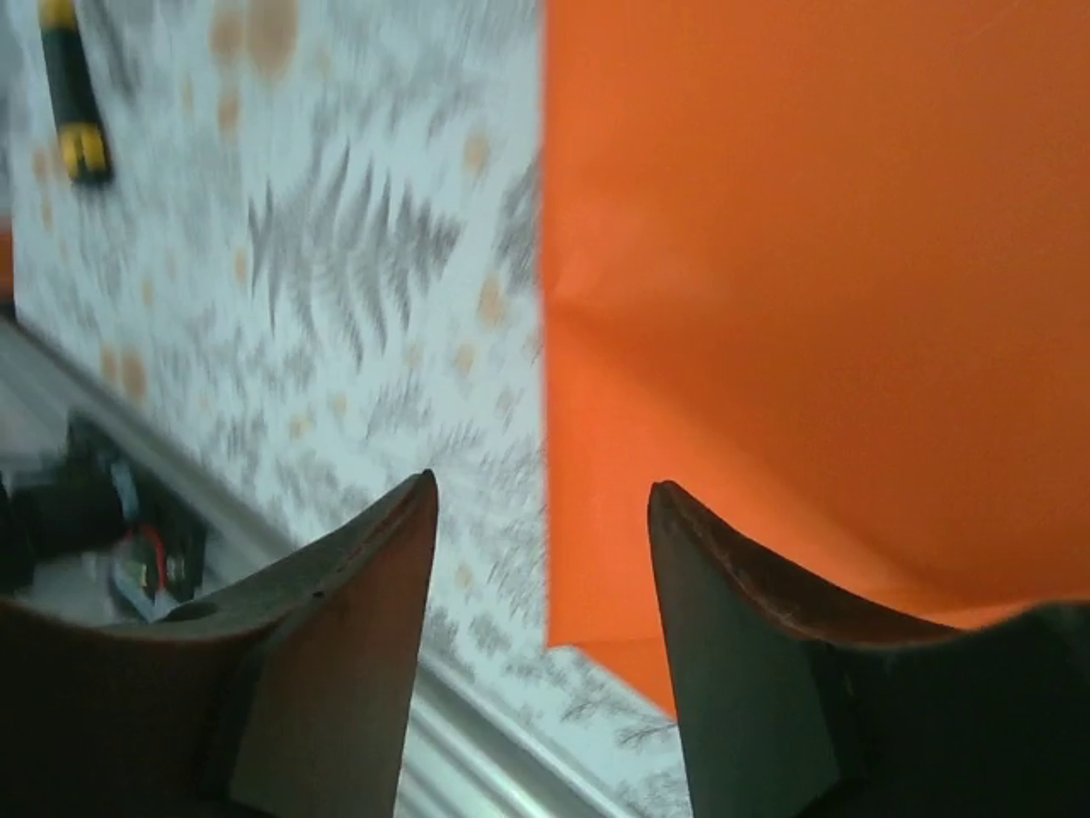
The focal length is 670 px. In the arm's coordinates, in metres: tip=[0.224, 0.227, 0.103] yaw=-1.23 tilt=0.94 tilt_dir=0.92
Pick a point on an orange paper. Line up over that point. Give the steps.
Orange paper: pixel (814, 230)
Going straight down, the gripper lands at: (706, 439)
Gap right in the image: about 0.031 m
Gap up in the image: about 0.064 m
Image right, in the arm's axes = (cos(yaw), sin(yaw)) = (cos(-1.23), sin(-1.23)) = (0.334, -0.942)
Image up, in the arm's axes = (-sin(yaw), cos(yaw)) = (0.942, 0.334)
Move = gap right * image right + gap up * image up = 0.031 * (0.334, -0.942) + 0.064 * (0.942, 0.334) = (0.071, -0.008) m
Goal = tip + move = (0.224, 0.227) + (0.071, -0.008) = (0.295, 0.219) m
Distance to move = sqrt(0.071^2 + (-0.008)^2) = 0.071 m
Already lined up (within 0.02 m)? 0.071 >= 0.02, so no
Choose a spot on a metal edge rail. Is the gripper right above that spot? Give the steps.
Metal edge rail: pixel (474, 766)
Going straight down, the gripper lands at: (706, 439)
Gap right in the image: about -0.111 m
Gap up in the image: about -0.166 m
Image right, in the arm's axes = (cos(yaw), sin(yaw)) = (cos(-1.23), sin(-1.23)) = (0.334, -0.942)
Image up, in the arm's axes = (-sin(yaw), cos(yaw)) = (0.942, 0.334)
Move = gap right * image right + gap up * image up = -0.111 * (0.334, -0.942) + (-0.166) * (0.942, 0.334) = (-0.193, 0.049) m
Goal = tip + move = (0.224, 0.227) + (-0.193, 0.049) = (0.031, 0.276) m
Distance to move = sqrt((-0.193)^2 + 0.049^2) = 0.199 m
Lined up (within 0.02 m)? 0.199 >= 0.02, so no
